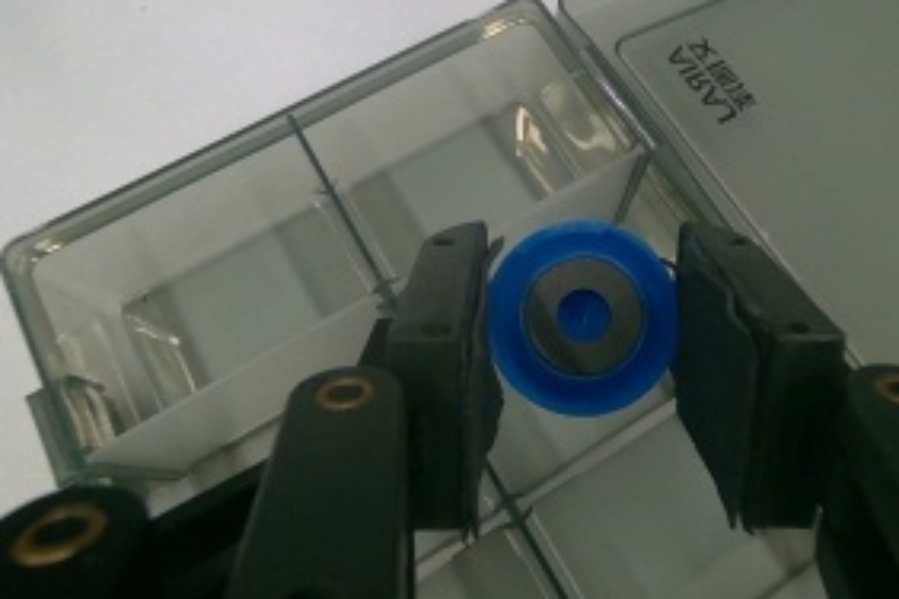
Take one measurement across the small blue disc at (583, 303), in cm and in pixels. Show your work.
Physical span: about 2.5 cm
Endpoints: (583, 221), (583, 415)
Span in the image = 415 - 221 = 194 px
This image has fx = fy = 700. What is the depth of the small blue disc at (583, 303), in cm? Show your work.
Depth = focal length * physical span / span in the image = 700 * 2.5 / 194 = 9.0 cm
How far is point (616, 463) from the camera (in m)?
0.17
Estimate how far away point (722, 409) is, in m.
0.08
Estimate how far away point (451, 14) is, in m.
0.22
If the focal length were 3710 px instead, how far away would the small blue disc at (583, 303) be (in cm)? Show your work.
Depth = focal length * physical span / span in the image = 3710 * 2.5 / 194 = 47.8 cm
